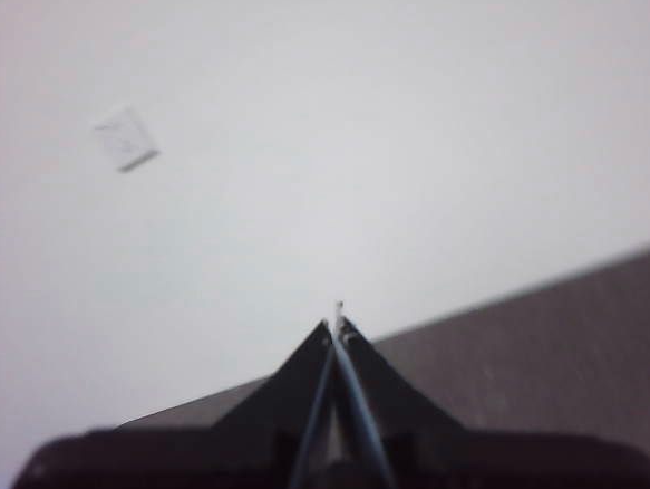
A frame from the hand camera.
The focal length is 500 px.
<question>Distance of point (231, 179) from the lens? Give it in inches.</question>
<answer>Roughly 35.2 inches.</answer>
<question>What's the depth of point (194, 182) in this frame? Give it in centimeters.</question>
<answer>Somewhere near 91.2 centimeters.</answer>
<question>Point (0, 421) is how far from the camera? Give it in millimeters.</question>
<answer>Point (0, 421) sits about 1223 millimeters away.</answer>
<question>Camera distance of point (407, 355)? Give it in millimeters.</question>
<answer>Approximately 796 millimeters.</answer>
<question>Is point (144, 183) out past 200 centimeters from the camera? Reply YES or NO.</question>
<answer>NO.</answer>
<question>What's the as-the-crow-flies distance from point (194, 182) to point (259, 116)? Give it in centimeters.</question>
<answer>Close to 17.5 centimeters.</answer>
